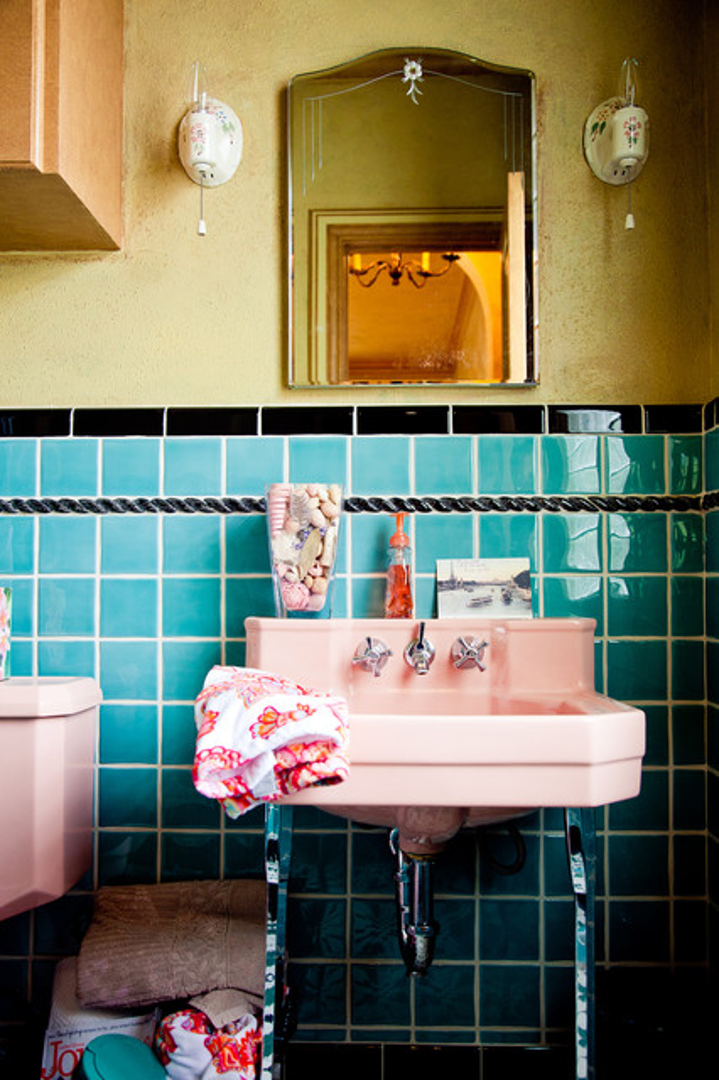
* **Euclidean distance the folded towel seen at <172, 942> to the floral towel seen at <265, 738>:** 57.6 cm
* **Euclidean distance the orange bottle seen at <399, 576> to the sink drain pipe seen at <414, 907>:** 55.1 cm
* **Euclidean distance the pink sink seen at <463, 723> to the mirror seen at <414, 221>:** 97.7 cm
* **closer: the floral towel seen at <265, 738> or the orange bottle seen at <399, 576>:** The floral towel
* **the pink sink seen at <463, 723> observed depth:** 129.4 cm
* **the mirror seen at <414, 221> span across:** 45.2 cm
